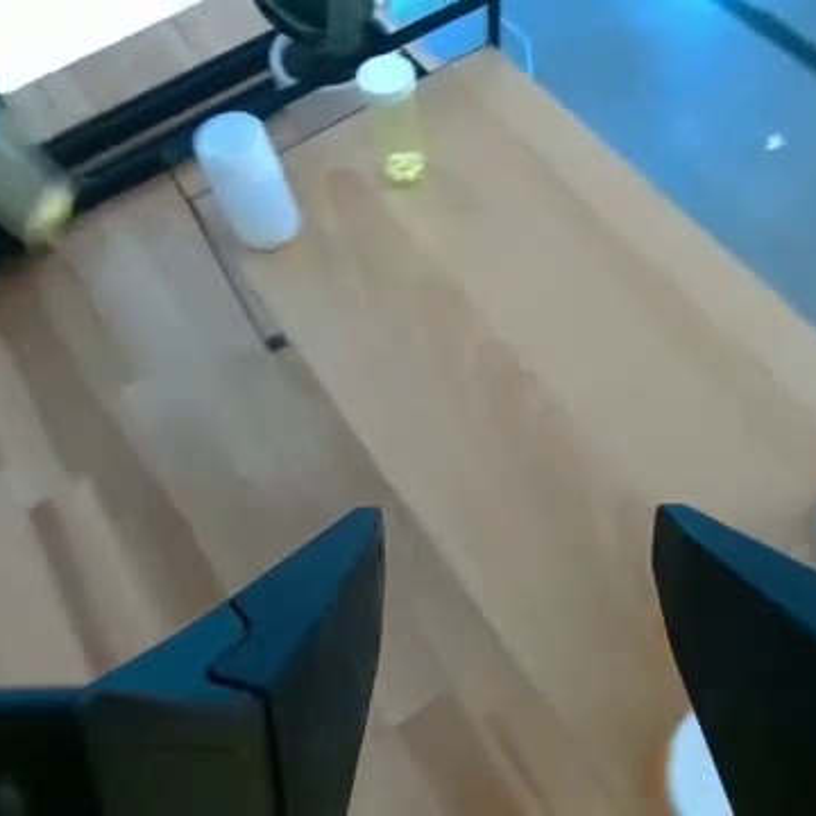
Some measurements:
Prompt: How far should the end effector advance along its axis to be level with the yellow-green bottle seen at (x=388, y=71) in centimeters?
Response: 26.7 cm

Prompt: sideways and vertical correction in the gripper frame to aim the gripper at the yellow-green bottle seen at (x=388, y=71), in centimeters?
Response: 4.4 cm left, then 8.3 cm up

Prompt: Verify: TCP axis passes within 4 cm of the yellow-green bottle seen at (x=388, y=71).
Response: no

